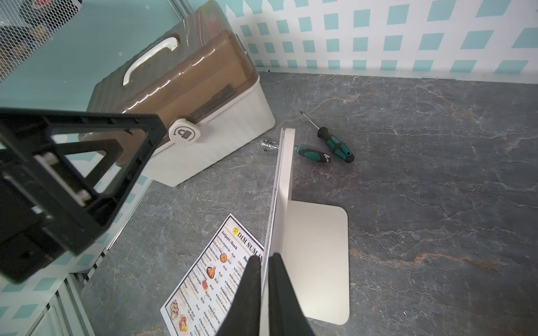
* **L/R of the paper at x=195, y=308 w.r.t. gripper:** left
* **fingertips → the green-handled screwdriver at x=340, y=149:** 11.5 inches
* **gripper-frame vertical shift to the paper at x=195, y=308:** down by 11.1 inches
